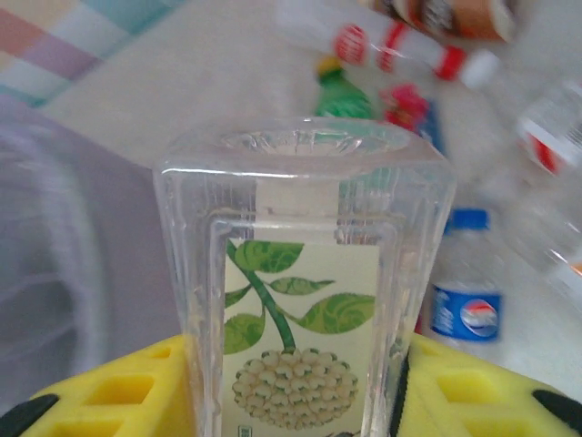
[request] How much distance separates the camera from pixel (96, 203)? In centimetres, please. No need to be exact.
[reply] 20 centimetres
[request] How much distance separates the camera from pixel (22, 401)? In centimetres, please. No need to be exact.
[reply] 32 centimetres
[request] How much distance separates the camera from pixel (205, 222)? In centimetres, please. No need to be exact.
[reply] 7 centimetres
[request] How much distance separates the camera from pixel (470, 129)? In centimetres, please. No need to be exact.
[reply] 35 centimetres
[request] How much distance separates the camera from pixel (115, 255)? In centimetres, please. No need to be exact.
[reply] 20 centimetres
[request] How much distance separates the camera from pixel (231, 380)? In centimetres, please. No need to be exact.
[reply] 7 centimetres
